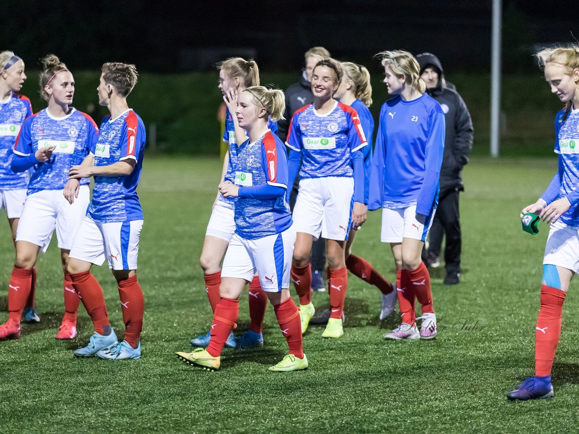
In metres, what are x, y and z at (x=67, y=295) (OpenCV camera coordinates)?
(-1.60, 0.56, 11.72)

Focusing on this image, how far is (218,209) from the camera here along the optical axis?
10739 mm

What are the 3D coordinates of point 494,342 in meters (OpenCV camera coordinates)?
(1.42, 0.87, 11.27)

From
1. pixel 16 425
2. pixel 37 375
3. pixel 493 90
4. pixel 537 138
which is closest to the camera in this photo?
pixel 16 425

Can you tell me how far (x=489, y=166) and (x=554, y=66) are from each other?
1563 inches

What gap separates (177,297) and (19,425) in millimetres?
6863

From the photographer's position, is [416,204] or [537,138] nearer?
[416,204]

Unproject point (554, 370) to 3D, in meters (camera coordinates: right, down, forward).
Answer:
(1.60, 0.92, 9.80)

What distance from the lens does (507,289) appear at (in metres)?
15.2

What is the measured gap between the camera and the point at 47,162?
11.2m

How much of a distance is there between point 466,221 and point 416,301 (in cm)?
1053

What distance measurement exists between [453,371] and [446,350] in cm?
102

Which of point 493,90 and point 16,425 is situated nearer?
point 16,425

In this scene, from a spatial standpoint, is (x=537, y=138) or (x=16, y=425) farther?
(x=537, y=138)

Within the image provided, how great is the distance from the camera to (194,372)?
9.79 metres

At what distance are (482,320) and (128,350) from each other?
11.3ft

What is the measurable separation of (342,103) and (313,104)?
252 mm

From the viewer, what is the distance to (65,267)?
1095 centimetres

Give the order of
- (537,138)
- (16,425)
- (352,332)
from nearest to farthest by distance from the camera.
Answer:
(16,425), (352,332), (537,138)

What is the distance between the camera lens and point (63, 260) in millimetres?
11411

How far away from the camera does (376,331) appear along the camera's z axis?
12.1 meters

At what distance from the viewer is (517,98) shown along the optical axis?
74.3 meters

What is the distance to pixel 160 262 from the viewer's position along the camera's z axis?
1843 centimetres
